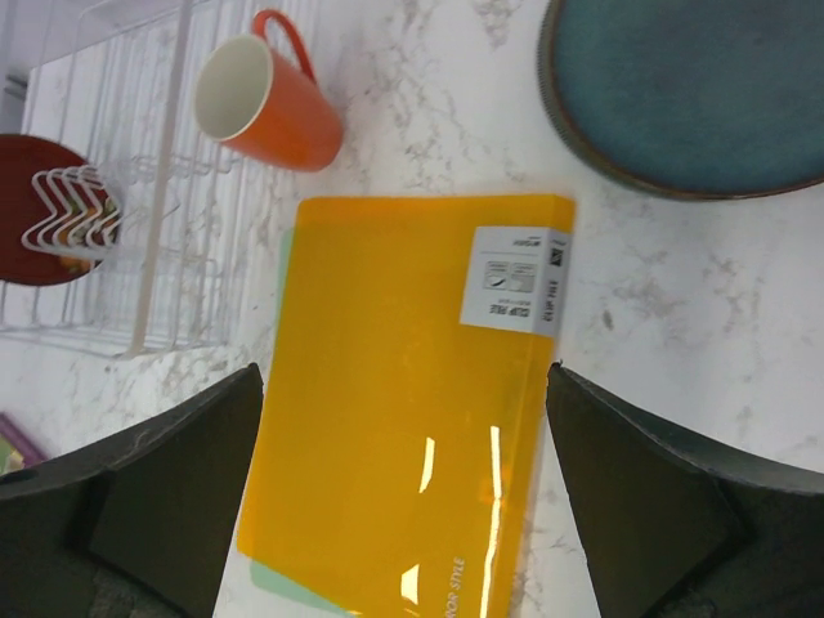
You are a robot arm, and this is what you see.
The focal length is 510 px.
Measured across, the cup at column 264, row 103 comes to 3.8 in.
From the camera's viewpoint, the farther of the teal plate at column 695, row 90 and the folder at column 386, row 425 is the folder.
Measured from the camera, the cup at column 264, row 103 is 13.8 in away.
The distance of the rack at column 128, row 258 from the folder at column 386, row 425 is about 15.4 in.
